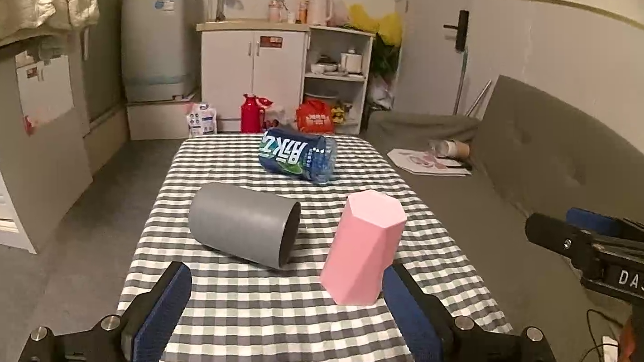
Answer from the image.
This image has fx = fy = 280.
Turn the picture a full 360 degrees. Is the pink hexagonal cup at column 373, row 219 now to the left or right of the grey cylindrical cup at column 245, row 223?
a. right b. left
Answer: a
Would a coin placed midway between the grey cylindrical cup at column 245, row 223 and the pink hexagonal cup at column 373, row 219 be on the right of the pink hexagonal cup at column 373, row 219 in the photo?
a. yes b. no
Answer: b
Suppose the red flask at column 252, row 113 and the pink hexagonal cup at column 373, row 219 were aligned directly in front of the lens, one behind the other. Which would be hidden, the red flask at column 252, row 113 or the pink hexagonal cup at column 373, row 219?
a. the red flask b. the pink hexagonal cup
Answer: a
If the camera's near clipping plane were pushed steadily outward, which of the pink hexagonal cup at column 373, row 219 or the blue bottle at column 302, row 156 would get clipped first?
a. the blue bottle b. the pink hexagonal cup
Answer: b
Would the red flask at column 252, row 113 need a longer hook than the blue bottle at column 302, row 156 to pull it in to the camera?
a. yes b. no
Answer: a
